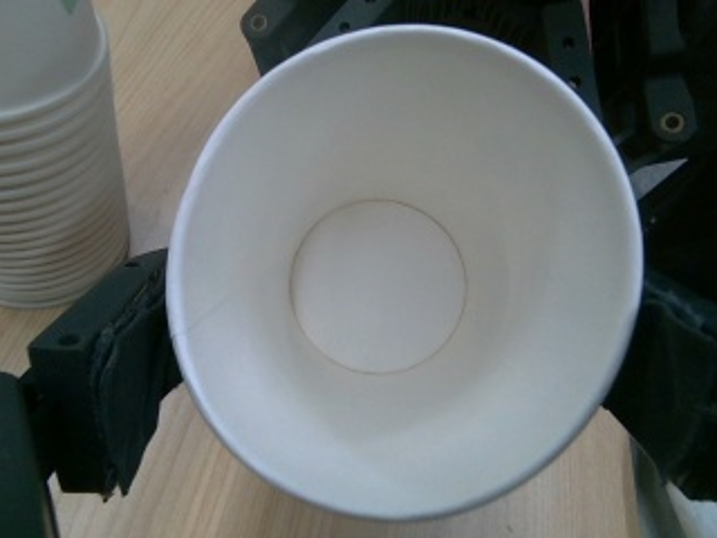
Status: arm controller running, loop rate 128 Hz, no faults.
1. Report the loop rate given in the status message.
128 Hz
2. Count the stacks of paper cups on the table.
There is one stack of paper cups.
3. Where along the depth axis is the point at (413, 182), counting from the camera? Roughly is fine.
11 cm
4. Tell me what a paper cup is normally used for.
It is normally used for holding drinks.
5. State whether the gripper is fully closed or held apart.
The gripper is open around a cup, with its jaws held apart rather than fully closed.
